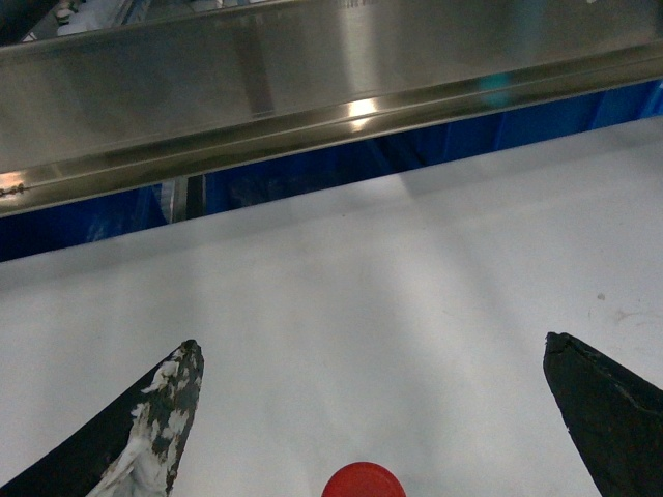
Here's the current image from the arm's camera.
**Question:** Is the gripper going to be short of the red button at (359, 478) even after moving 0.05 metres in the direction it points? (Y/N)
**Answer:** N

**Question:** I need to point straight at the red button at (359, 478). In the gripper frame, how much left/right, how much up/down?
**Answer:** 0.001 metres to the left, 0.099 metres down

